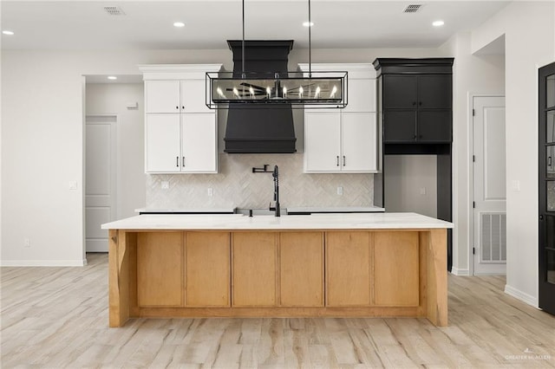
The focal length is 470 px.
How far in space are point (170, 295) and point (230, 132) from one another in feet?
8.64

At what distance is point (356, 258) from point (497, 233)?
110 inches

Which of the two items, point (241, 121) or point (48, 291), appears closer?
point (48, 291)

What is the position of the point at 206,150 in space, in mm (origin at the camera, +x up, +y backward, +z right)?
(456, -6199, -941)

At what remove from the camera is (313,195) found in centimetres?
654

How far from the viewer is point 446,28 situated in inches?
223

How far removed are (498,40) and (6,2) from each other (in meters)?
5.27

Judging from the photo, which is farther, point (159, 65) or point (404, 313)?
point (159, 65)

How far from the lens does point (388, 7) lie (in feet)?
16.3

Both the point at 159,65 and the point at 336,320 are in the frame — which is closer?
the point at 336,320

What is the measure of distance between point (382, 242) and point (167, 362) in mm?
2001

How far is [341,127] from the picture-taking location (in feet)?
20.3

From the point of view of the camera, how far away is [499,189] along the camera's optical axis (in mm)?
5840

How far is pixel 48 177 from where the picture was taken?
21.5ft

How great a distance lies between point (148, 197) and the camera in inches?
260

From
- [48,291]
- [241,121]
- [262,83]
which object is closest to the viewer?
[262,83]

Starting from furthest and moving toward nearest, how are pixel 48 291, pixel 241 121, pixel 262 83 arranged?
1. pixel 241 121
2. pixel 48 291
3. pixel 262 83

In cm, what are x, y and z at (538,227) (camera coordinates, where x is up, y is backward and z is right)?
(-40, -429, 240)

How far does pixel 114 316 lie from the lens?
3791mm

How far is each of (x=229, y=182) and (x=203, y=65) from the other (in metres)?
1.63

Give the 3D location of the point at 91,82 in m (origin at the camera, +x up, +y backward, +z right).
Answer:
(1.62, -7.38, -2.95)

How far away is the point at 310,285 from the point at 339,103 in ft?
5.48

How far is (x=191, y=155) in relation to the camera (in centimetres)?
621
